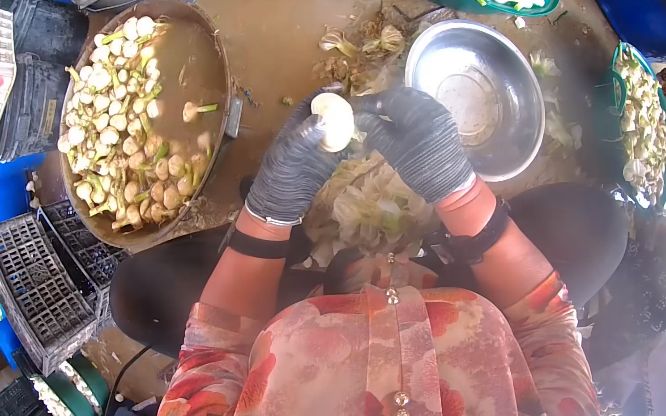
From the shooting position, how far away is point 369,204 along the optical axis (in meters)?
0.513

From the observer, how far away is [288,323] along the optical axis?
0.737 feet

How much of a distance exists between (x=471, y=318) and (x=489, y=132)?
558 mm

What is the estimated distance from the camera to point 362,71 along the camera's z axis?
1.954ft

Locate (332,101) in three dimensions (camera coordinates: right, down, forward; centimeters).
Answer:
(0.1, -10.4, 25.5)

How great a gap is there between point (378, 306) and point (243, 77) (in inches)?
25.54

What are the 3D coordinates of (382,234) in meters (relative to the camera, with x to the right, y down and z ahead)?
(0.095, 0.050, 0.516)

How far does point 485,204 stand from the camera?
9.65 inches

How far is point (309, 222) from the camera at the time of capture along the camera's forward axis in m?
0.655

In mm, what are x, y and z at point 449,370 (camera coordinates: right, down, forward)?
(87, 114, 160)

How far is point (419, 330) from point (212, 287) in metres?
0.225

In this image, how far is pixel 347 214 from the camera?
1.696ft

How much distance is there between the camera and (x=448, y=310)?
206 millimetres

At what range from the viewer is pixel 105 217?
23.07 inches

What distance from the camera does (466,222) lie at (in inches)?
9.81
